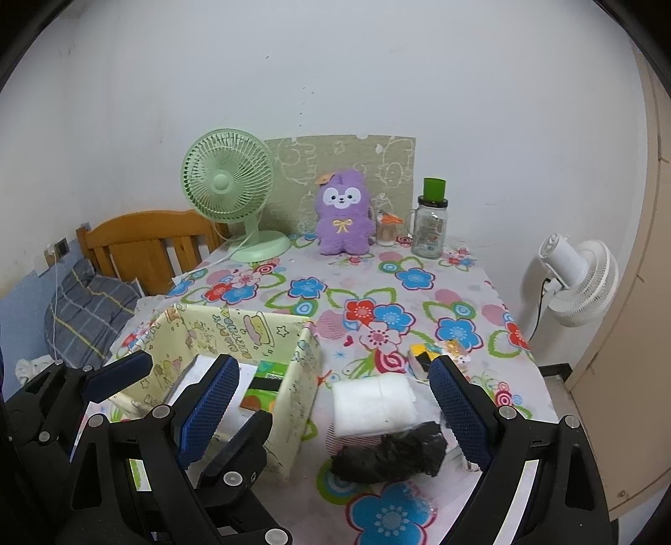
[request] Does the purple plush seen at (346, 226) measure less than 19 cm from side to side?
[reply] Yes.
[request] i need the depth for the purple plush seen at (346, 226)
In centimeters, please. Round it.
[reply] Roughly 58 cm.
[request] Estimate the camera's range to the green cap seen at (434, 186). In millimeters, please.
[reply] Roughly 502 mm.
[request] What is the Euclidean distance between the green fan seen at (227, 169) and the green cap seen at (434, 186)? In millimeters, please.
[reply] Roughly 437 mm.
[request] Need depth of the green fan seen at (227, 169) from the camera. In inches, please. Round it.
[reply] Roughly 18 in.
